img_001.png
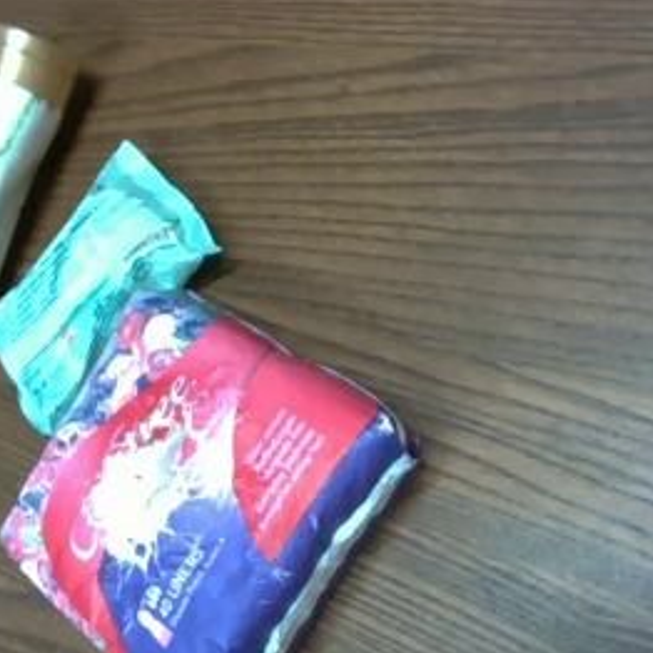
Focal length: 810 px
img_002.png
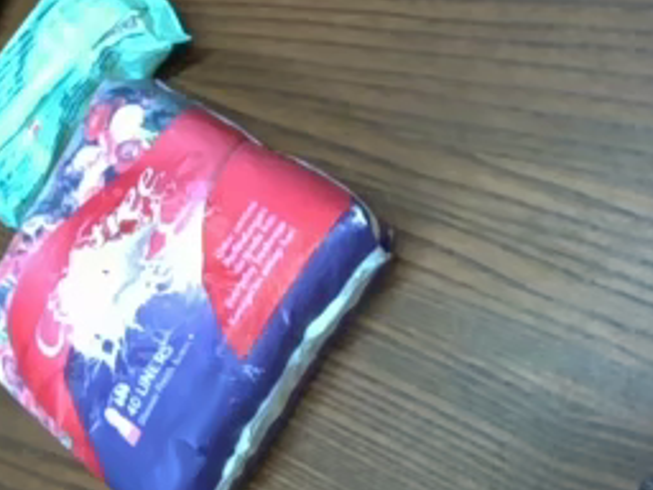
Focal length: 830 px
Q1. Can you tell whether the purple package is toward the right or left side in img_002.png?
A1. left

